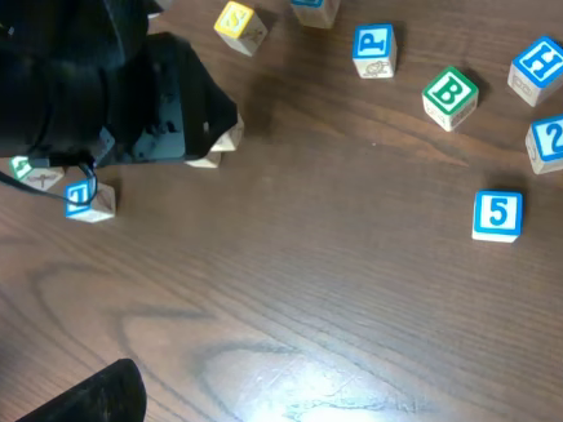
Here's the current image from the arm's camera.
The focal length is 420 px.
Question: What's the along-axis gap between the gripper tips and the blue-edged cube at (544, 63) in cm? Format: JSON
Answer: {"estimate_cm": 24.0}

Question: Operator question: how far should I jog the arm left/right and up/down to center on the blue-edged cube at (544, 63) in cm? Format: JSON Positive means right and up.
Answer: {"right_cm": 13.9, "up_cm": 5.6}

Question: The gripper needs to line up with the small cube at (497, 205); what side-to-side move does that take in cm? Format: JSON Count right as positive.
Answer: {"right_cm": 10.4}

Question: how far forward along the tool axis is the small cube at (497, 205) relative to the finger tips
Answer in cm. Format: JSON
Answer: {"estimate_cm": 19.2}

